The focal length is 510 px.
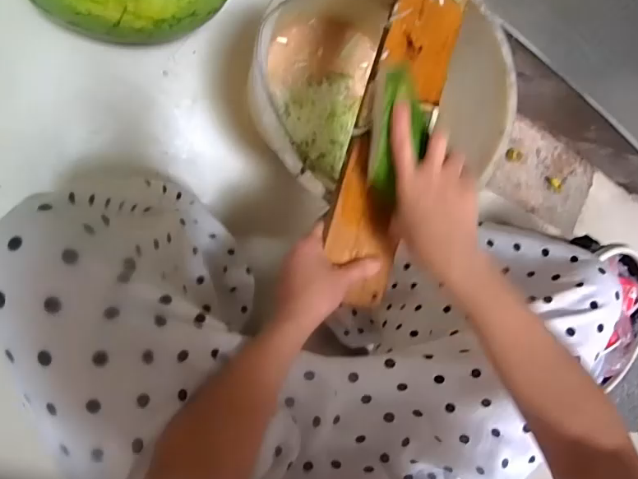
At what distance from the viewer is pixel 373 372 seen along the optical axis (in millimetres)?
471

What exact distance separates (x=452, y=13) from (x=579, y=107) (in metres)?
0.350

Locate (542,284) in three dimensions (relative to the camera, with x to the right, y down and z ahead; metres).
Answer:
(0.238, 0.043, 0.501)

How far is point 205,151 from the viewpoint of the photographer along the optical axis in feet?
2.270

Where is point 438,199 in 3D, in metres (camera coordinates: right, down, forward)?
(0.098, -0.034, 0.406)

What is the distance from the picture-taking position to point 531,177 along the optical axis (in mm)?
886

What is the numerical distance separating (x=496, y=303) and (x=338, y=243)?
0.173m

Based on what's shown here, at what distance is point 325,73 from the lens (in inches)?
27.99

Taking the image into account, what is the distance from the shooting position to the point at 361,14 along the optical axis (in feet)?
2.274

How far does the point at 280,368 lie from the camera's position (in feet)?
1.323

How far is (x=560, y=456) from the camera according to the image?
313mm

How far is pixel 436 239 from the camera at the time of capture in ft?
1.292

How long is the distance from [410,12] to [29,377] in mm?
461

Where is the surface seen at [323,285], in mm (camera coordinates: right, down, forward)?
(4, 41, 450)

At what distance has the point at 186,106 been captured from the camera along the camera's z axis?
0.674 meters
